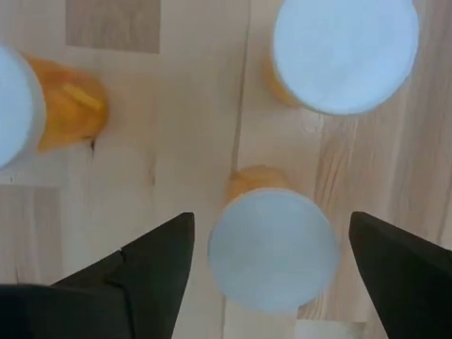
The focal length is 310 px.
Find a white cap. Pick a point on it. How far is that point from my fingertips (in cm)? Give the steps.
Where the fingertips would meet: at (274, 223), depth ≈ 10.9 cm
White cap: at (347, 43), depth ≈ 9.3 cm
Forward = object depth - fingertip depth = 9.3 - 10.9 = -1.6 cm
Right of the fingertips ≈ 2.1 cm
Down from the fingertips ≈ -5.7 cm
Total distance = √(forward² + right² + down²) = √((-1.6)² + 2.1² + (-5.7)²) = 6.3 cm
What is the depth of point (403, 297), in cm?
7.6
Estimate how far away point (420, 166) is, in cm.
16.9
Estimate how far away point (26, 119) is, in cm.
9.5
